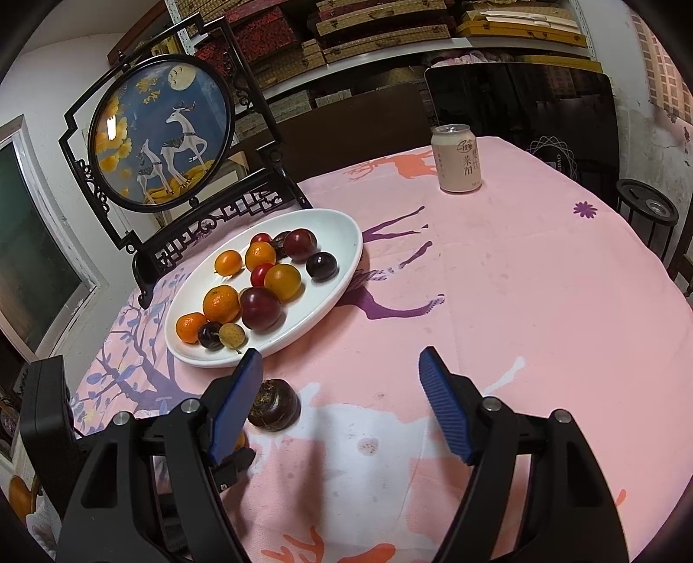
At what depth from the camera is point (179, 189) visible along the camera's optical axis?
407mm

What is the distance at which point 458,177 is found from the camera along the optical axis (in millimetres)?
314

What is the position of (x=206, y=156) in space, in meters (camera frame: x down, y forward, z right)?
(-0.229, 0.399, -0.247)

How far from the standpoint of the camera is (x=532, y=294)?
174mm

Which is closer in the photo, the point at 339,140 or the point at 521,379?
the point at 521,379

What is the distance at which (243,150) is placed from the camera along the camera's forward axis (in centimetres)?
107.6

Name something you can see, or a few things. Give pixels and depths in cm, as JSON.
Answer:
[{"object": "round framed deer panel", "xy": [163, 130], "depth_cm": 33.8}, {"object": "pale drink can", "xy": [457, 158], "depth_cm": 29.6}, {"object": "pink printed tablecloth", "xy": [542, 303], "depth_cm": 16.4}]

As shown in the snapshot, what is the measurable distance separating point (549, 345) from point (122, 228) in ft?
5.367

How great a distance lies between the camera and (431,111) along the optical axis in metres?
0.889

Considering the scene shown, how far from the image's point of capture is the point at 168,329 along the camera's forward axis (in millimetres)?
257

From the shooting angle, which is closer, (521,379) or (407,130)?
(521,379)

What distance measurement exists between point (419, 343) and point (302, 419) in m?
0.103

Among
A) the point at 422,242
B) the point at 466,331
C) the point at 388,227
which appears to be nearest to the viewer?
the point at 466,331

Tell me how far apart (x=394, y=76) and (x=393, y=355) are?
1.155 meters

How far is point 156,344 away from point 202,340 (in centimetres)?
15.3

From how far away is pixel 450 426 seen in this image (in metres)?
0.076

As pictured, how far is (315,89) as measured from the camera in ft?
3.100

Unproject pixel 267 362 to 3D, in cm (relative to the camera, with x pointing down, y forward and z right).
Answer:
(7.1, 22.4, -6.8)
